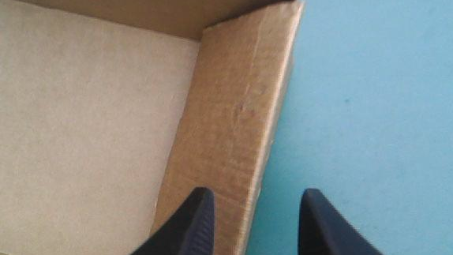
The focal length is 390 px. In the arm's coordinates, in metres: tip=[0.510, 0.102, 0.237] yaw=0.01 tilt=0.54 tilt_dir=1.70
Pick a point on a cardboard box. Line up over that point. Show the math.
Cardboard box: at (143, 62)
Spot straight below the gripper: (266, 197)
Error right in the image ≈ -0.089 m
Error up in the image ≈ 0.093 m
Image right, in the arm's axes = (cos(yaw), sin(yaw)) = (cos(0.01), sin(0.01)) = (1.000, 0.010)
Image up, in the arm's axes = (-sin(yaw), cos(yaw)) = (-0.010, 1.000)
Move = error right * image right + error up * image up = -0.089 * (1.000, 0.010) + 0.093 * (-0.010, 1.000) = (-0.090, 0.092) m
New position = tip + move = (0.510, 0.102) + (-0.090, 0.092) = (0.420, 0.194) m
Distance to move = sqrt((-0.090)^2 + 0.092^2) = 0.129 m
Lined up before moving (within 0.02 m)? 0.129 >= 0.02, so no
